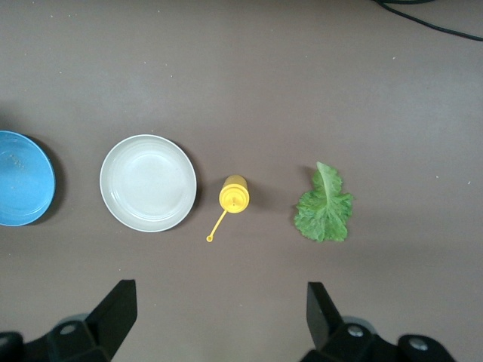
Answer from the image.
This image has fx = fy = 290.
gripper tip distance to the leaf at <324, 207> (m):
0.45
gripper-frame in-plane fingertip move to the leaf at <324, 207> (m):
right: 0.18 and down: 0.04
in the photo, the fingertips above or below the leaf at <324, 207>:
below
